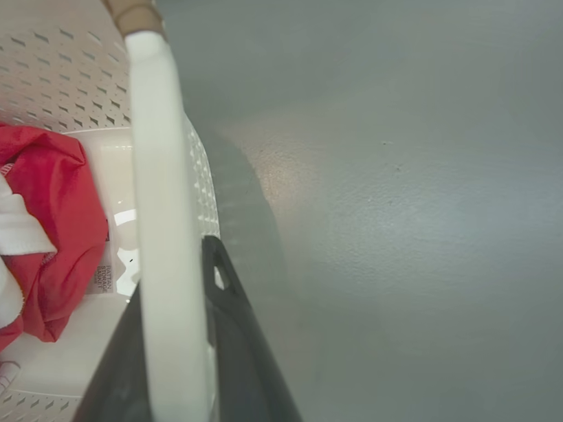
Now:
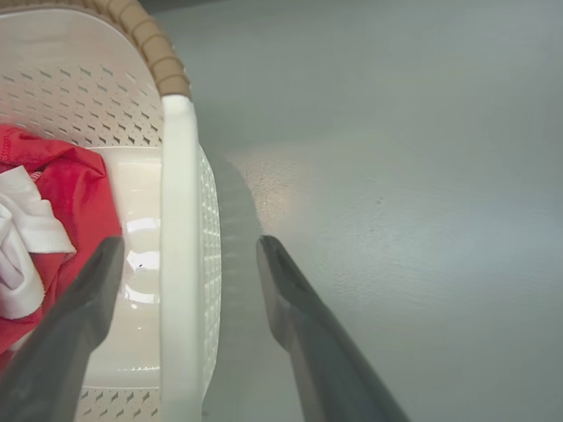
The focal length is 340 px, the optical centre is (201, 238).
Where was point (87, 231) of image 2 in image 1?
[67, 226]
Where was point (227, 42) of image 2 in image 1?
[212, 2]
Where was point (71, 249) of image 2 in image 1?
[50, 248]
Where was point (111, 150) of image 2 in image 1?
[90, 134]
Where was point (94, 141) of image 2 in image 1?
[69, 125]
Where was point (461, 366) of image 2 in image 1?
[500, 350]
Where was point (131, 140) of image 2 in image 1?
[110, 120]
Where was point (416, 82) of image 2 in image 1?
[431, 29]
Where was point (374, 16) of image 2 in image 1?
out of view
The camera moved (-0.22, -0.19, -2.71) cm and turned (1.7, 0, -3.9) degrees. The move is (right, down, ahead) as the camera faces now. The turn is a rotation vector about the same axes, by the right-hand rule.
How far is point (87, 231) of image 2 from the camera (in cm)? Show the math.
Match in image 1: (67, 226)
Lens distortion: small
With the camera's turn undone = (67, 226) rotated by (-1.7, 0, 3.9) degrees = (68, 227)
Shift in x = 68 − 87 = -19 px
Pixels from centre = 68 − 201 = -133 px
Depth = (focal length × move right − pixels from centre × move ahead) / shift = (340 × (-0.22) − (-133) × (-2.71)) / (-19) = (-74.8 − 360.43) / (-19) = -435.23 / (-19) = 22.9 cm
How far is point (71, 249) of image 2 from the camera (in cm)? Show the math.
Match in image 1: (50, 248)
Lens distortion: small
With the camera's turn undone = (50, 248) rotated by (-1.7, 0, 3.9) degrees = (49, 248)
Shift in x = 49 − 71 = -22 px
Pixels from centre = 49 − 201 = -152 px
Depth = (focal length × move right − pixels from centre × move ahead) / shift = (340 × (-0.22) − (-152) × (-2.71)) / (-22) = (-74.8 − 411.92) / (-22) = -486.72 / (-22) = 22.1 cm
